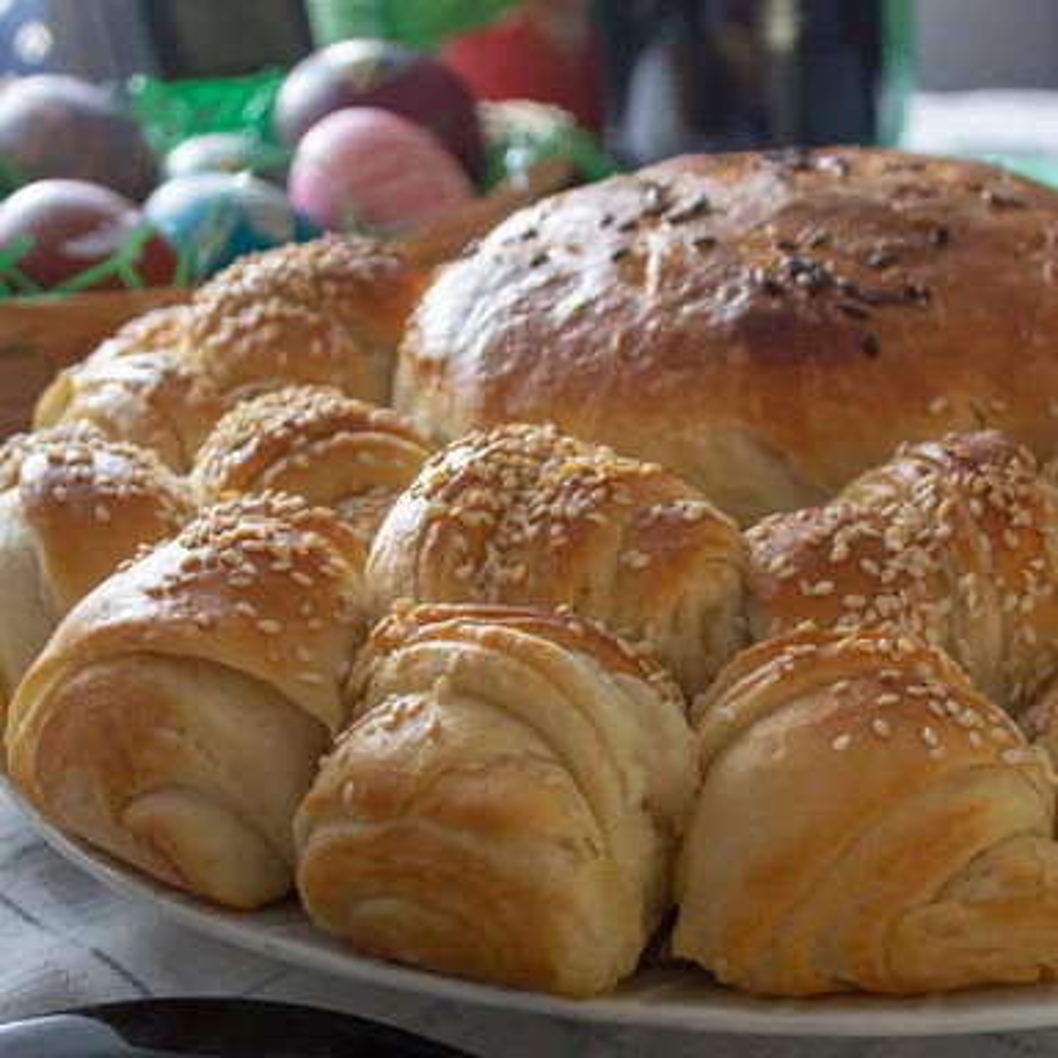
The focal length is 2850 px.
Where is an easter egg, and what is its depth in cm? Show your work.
Position in the image: (384, 92)
Endpoints: (287, 78), (475, 111)
Span in the image = sqrt((475 - 287)^2 + (111 - 78)^2) = 191 px
True span: about 5.8 cm
Distance from the camera = focal length * true span / span in the image = 2850 * 5.8 / 191 = 86.5 cm
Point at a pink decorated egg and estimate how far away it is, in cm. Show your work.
Position in the image: (373, 174)
Endpoints: (293, 166), (469, 183)
Span in the image = sqrt((469 - 293)^2 + (183 - 166)^2) = 177 px
True span: about 5.1 cm
Distance from the camera = focal length * true span / span in the image = 2850 * 5.1 / 177 = 82.1 cm
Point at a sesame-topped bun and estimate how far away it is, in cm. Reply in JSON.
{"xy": [794, 320], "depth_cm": 61.0}
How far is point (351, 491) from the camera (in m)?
0.601
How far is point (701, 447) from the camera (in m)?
0.603
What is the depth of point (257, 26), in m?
1.052
